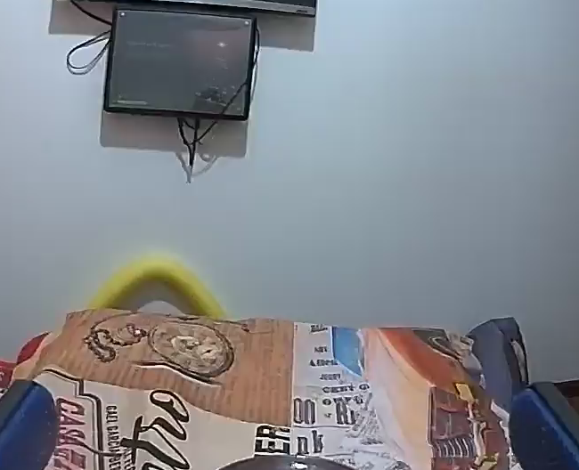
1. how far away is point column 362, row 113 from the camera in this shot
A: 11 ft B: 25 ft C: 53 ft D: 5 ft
D
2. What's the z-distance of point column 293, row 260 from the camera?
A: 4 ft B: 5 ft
B
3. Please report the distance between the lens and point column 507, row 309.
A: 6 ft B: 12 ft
A
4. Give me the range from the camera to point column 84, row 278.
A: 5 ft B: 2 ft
A
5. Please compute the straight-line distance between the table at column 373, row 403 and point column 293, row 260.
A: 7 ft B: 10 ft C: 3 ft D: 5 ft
C
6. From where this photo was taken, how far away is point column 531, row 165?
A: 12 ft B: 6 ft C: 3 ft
B
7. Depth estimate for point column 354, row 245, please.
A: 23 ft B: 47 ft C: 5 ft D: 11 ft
C
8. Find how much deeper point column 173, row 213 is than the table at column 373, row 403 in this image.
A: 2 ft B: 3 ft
B
